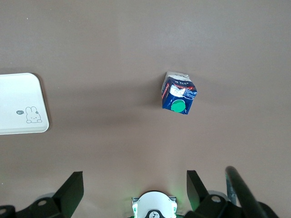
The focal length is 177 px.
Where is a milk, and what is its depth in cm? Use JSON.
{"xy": [178, 94], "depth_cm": 40.9}
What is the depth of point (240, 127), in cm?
64.2
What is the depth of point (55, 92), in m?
0.622
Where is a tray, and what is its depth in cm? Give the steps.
Pixel: (20, 105)
Opposite edges: (21, 73), (24, 133)
Size in the image = √((24 - 21)² + (133 - 73)²) = 60 px
Actual size ≈ 22.7 cm
Distance = focal length · actual size / size in the image = 177 · 22.7 / 60 = 67.0 cm
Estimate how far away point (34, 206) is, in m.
0.100
